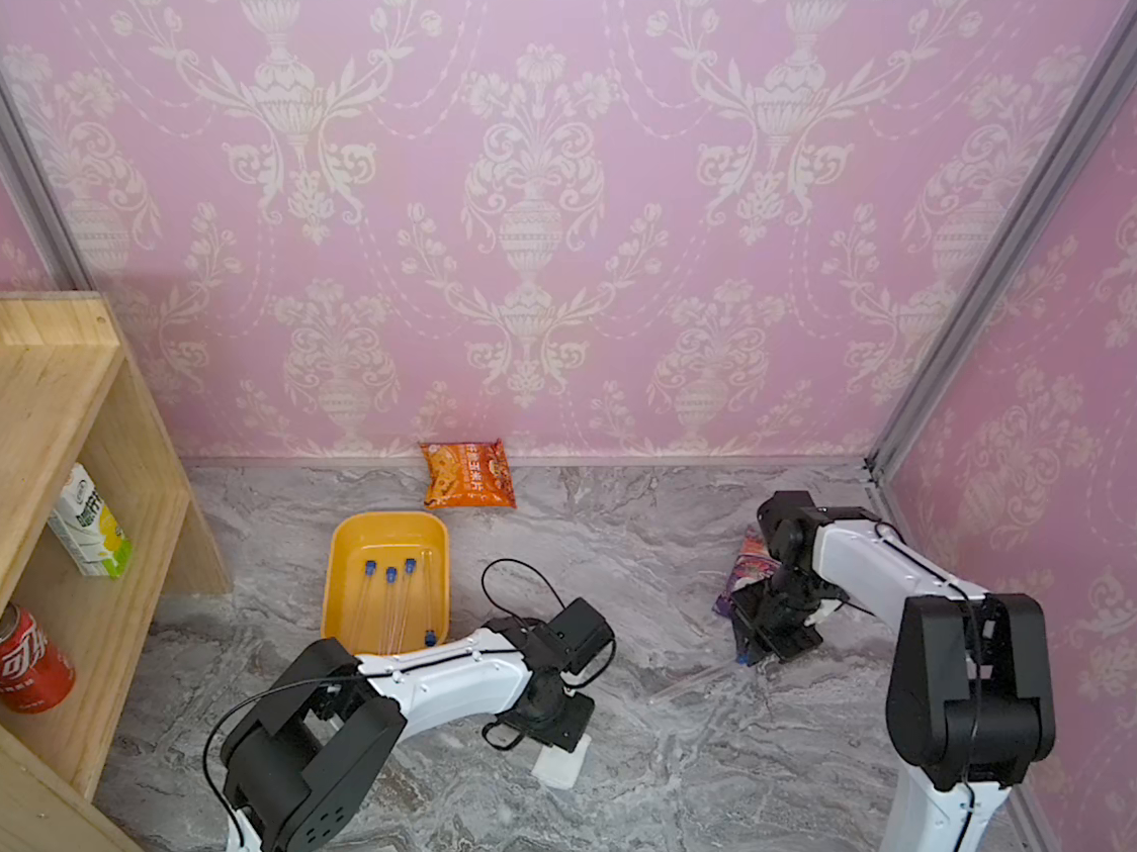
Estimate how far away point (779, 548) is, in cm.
79.1
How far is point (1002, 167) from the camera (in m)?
0.892
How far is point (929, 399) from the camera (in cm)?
113.1
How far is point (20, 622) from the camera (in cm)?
65.8
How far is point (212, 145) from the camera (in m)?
0.879
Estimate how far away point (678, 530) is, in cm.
114.3
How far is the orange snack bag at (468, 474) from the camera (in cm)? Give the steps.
Edges: (424, 476), (511, 473)
Actual size ≈ 13.9 cm
Apparent size = √((511 − 424)² + (476 − 473)²) = 87 px
Focal length ≈ 750 px
Depth = focal length × actual size / apparent size = 750 × 13.9 / 87 = 119.8 cm
